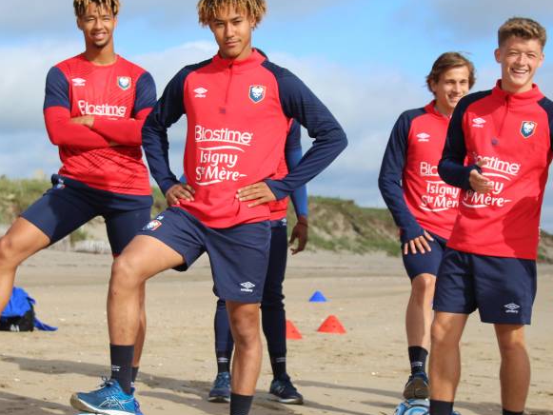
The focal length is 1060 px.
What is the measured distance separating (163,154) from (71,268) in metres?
19.7

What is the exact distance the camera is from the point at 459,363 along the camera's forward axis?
6360mm

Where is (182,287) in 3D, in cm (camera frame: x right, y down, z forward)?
(-191, 163, 2151)

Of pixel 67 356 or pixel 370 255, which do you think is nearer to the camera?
pixel 67 356

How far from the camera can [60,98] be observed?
7237 mm

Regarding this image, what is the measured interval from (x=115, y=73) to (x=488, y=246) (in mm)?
2856

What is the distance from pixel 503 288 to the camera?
20.5 ft

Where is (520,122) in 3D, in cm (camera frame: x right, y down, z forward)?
(144, -50, 635)

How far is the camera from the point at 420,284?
7813 mm

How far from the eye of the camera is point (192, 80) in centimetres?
636

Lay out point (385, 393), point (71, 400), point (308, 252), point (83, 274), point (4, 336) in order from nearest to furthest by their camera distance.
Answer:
1. point (71, 400)
2. point (385, 393)
3. point (4, 336)
4. point (83, 274)
5. point (308, 252)

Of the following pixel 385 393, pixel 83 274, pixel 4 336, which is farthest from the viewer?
pixel 83 274

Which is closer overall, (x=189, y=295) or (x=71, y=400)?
(x=71, y=400)

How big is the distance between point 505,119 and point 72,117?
2910mm

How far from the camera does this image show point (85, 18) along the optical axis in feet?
23.8

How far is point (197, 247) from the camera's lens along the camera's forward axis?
20.2 feet

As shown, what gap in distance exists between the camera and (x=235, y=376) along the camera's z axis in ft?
20.2

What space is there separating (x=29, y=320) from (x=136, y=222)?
612 cm

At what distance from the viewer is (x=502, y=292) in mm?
6238

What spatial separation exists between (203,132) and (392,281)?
21.1 meters

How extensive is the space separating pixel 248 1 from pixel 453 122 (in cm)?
152

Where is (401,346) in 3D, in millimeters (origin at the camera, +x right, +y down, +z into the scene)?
(1490, 1669, 12792)
